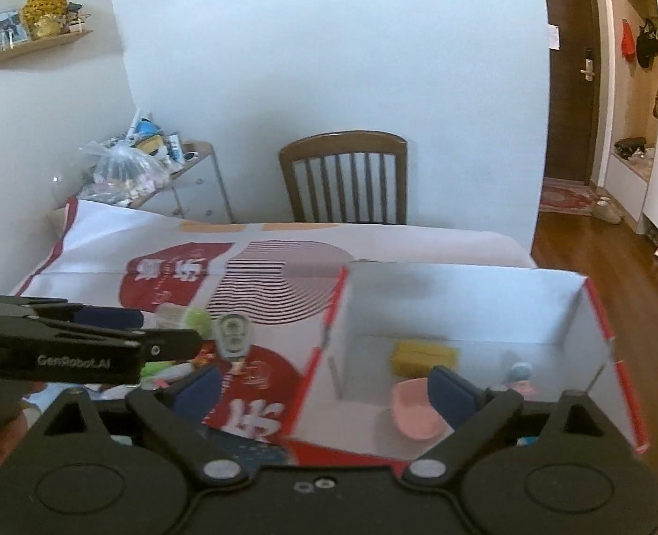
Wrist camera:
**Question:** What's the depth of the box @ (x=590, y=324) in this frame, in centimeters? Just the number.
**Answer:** 27.7

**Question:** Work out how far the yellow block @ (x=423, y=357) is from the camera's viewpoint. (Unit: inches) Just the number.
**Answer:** 13.7

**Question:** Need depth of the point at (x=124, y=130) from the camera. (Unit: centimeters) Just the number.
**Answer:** 120.4

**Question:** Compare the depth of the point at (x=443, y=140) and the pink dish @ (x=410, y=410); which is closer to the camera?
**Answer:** pink dish @ (x=410, y=410)

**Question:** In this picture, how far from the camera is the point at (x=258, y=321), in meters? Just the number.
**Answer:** 0.473

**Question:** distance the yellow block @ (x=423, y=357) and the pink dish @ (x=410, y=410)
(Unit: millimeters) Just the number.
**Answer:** 58

